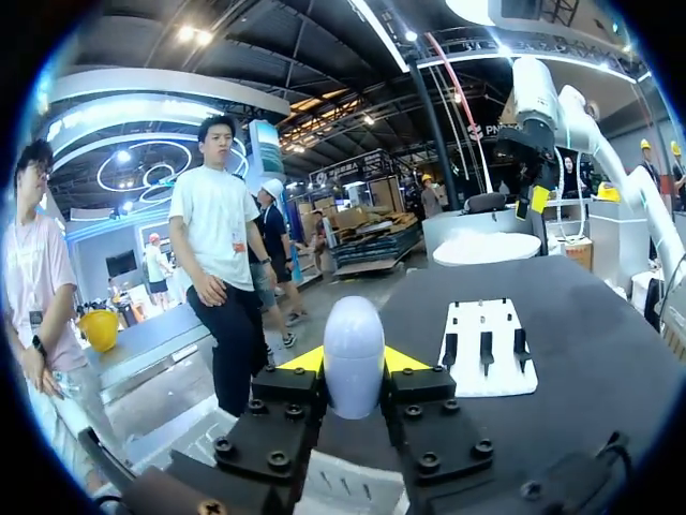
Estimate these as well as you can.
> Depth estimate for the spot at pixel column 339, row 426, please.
0.23m
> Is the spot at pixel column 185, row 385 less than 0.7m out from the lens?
no
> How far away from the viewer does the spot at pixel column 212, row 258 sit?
0.79m
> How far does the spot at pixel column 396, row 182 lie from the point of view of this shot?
5.10m
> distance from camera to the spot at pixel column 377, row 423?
0.23m
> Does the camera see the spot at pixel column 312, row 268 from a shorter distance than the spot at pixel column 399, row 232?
no
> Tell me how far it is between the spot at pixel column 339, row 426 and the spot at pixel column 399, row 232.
3.12m
